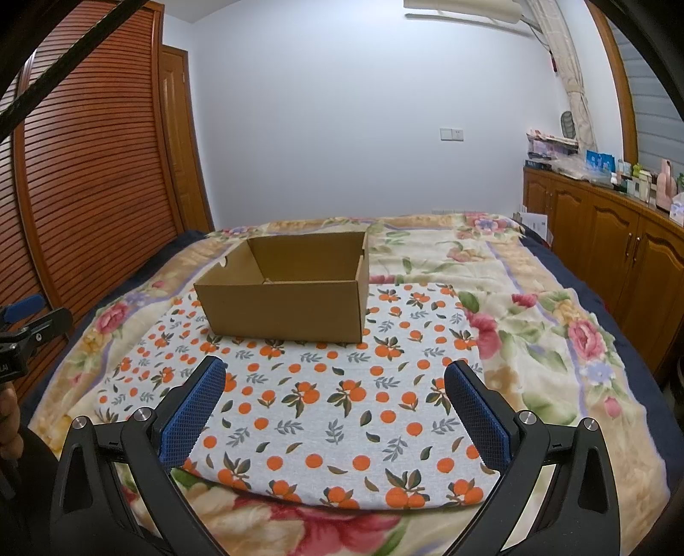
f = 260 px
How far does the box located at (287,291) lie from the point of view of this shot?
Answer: 414 millimeters
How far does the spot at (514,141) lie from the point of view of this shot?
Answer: 1409 millimeters
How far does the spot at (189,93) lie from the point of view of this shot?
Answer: 1504 millimeters
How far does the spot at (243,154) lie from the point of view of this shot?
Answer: 1815 millimeters
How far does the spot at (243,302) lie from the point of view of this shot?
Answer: 443 millimeters
